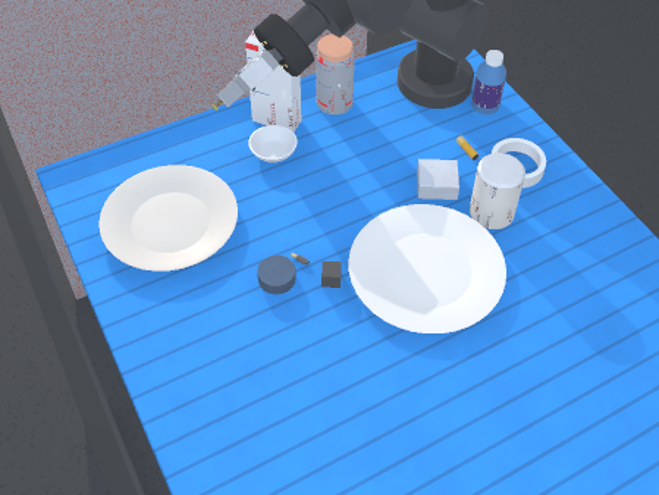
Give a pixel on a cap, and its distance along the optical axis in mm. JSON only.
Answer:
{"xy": [276, 275], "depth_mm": 1291}

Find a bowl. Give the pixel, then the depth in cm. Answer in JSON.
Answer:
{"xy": [273, 143], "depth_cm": 148.0}

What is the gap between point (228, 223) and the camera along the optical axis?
135.7cm

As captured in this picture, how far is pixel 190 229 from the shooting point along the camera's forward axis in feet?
4.48

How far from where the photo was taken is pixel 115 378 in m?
2.17

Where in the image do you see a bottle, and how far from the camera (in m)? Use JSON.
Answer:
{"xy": [489, 84], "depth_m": 1.473}

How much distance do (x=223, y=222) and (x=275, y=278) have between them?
0.468 ft

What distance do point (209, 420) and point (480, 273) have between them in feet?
1.50

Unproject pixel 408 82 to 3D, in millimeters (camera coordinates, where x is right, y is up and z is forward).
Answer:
(144, 298, 1530)

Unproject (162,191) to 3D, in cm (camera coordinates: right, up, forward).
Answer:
(-27.3, 9.2, 141.1)

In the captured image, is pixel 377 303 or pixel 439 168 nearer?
pixel 377 303

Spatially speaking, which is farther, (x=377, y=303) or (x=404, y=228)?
(x=404, y=228)

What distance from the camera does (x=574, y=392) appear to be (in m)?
1.20

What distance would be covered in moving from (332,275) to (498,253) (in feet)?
0.87

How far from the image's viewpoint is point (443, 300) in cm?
128.7

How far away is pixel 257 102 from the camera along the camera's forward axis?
1473 millimetres

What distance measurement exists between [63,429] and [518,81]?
5.803ft

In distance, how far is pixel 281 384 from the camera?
1.21m

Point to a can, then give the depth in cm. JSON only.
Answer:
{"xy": [496, 190], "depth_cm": 129.2}

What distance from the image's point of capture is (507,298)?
4.244 ft
